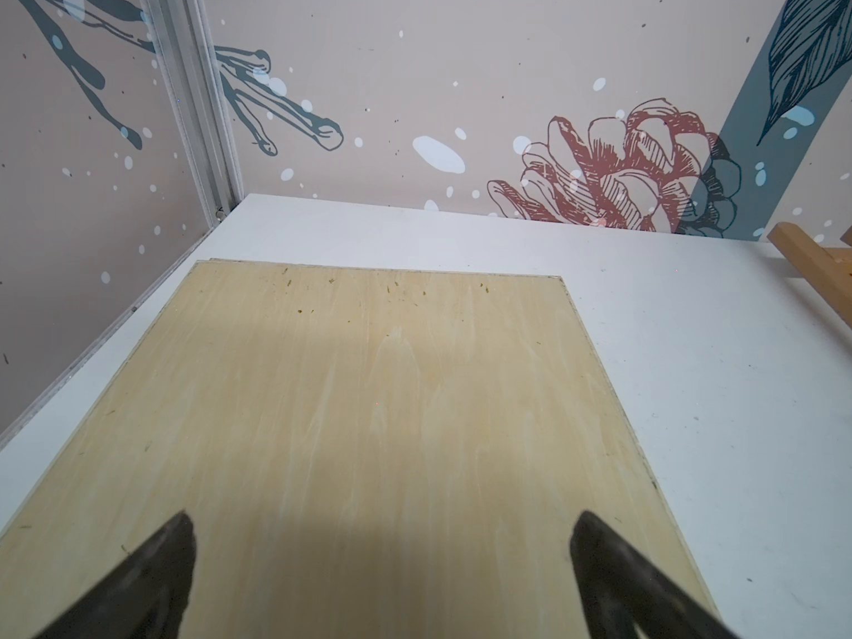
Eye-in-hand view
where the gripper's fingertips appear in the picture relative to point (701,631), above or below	above
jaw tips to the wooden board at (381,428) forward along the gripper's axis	9.6 centimeters
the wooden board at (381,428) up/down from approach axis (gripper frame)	down 5.7 centimeters
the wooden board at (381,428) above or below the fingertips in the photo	above
